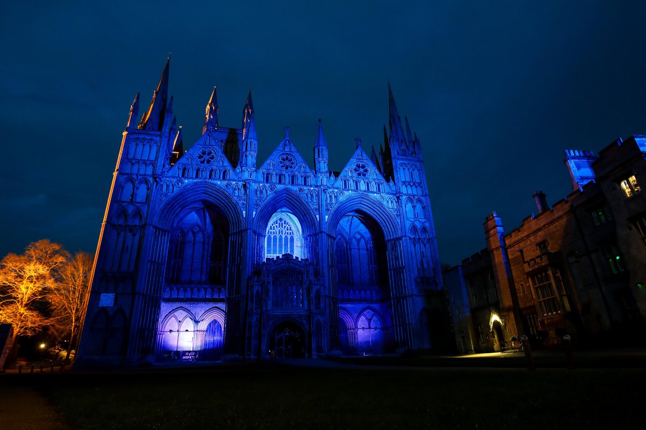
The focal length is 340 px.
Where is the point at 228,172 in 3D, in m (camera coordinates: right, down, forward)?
(-9.11, -4.08, 32.31)

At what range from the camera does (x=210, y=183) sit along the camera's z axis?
31.3 meters

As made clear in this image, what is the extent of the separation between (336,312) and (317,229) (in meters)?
7.77

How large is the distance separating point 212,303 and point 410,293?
18555 millimetres

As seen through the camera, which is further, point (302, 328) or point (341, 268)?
point (341, 268)

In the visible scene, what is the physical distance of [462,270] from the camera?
2739 centimetres

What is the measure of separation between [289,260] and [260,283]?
123 inches

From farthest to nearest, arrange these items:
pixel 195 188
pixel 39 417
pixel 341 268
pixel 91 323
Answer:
pixel 341 268
pixel 195 188
pixel 91 323
pixel 39 417

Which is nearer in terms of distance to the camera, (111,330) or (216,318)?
(111,330)

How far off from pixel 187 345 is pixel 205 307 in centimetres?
364

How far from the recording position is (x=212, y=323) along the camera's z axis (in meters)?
31.4

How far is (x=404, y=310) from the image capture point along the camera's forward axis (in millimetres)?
31203

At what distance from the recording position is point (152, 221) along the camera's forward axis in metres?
28.9

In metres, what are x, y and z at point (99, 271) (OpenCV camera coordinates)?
(-17.71, 4.46, 26.53)

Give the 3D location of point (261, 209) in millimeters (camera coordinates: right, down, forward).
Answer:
(-5718, -524, 31078)

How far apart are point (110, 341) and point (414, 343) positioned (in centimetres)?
2477

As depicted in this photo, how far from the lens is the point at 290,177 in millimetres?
33594

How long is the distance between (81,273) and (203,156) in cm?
1640

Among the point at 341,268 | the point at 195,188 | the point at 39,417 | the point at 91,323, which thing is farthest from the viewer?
the point at 341,268

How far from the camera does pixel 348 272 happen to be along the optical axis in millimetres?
37250

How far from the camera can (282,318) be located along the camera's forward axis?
2769 cm

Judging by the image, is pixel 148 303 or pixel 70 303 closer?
pixel 148 303

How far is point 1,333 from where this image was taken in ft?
72.6
